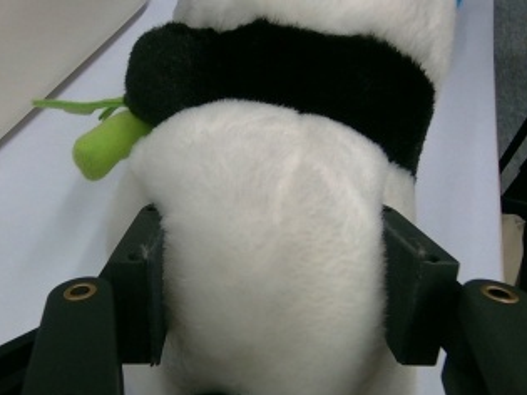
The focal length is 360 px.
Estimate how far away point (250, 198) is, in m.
0.083
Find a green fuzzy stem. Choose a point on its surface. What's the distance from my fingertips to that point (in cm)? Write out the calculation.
Where the fingertips would meet: pixel (263, 225), depth: about 11.4 cm
Green fuzzy stem: pixel (102, 146), depth: about 11.7 cm
Forward = object depth - fingertip depth = 11.7 - 11.4 = 0.3 cm
Right of the fingertips: about -5.1 cm
Down from the fingertips: about -2.5 cm
Distance = sqrt(forward^2 + right^2 + down^2) = sqrt(0.3^2 + (-5.1)^2 + (-2.5)^2) = 5.7 cm
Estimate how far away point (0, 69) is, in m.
0.228
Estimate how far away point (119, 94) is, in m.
0.278
